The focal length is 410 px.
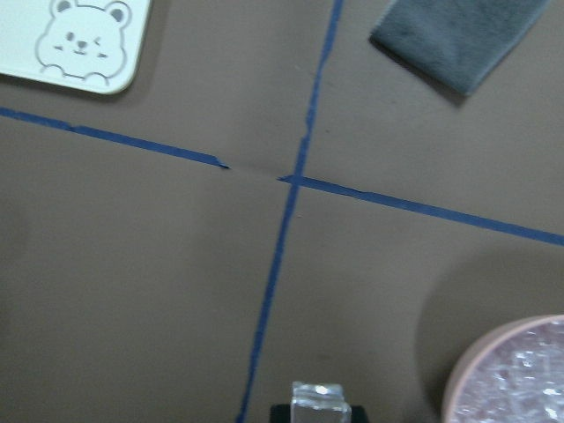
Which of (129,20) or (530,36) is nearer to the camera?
(530,36)

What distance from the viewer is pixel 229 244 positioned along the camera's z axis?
1.433ft

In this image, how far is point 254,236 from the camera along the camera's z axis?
434 millimetres

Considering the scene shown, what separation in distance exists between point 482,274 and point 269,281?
21.4 cm

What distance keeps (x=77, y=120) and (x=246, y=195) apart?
0.22 metres

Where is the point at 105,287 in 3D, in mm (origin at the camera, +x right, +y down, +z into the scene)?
(-197, 86, 451)

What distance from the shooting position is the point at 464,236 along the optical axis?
408 mm

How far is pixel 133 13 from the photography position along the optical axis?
1.518 ft

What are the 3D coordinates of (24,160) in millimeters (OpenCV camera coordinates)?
(-300, -57, 471)

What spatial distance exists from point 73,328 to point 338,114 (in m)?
0.37

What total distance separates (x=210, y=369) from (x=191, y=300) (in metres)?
0.07

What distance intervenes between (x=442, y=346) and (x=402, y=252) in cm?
10.0

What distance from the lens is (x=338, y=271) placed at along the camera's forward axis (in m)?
0.42

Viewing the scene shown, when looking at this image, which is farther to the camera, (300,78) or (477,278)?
(300,78)

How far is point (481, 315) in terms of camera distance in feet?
1.32

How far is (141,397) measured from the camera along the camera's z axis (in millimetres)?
440

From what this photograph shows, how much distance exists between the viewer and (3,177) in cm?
47.3

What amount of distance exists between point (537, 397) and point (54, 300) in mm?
487

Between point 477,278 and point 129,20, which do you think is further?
point 129,20

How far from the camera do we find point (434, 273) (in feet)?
1.34

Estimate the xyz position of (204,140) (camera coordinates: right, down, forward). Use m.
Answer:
(-0.086, -0.076, 0.446)
